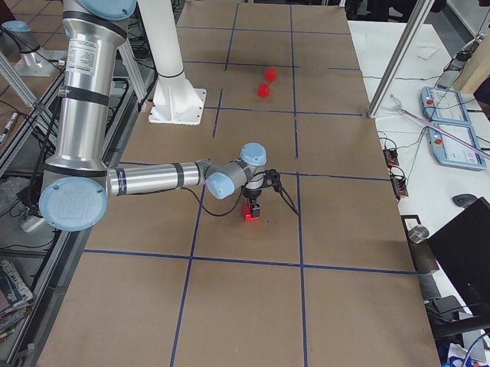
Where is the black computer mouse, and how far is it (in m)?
(464, 200), 1.259 m
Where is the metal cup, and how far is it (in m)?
(416, 235), 1.084 m
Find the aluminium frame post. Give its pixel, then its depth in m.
(415, 20), 1.050 m
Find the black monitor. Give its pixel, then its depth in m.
(462, 249), 0.859 m
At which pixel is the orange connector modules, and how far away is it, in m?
(398, 182), 1.293 m
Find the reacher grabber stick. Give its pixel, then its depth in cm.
(400, 107), 164.8 cm
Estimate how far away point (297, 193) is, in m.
1.186
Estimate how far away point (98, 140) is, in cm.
58.8
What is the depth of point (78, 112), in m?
0.554
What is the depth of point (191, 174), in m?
0.860
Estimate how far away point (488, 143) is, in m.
1.480
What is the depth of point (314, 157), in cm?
129.6
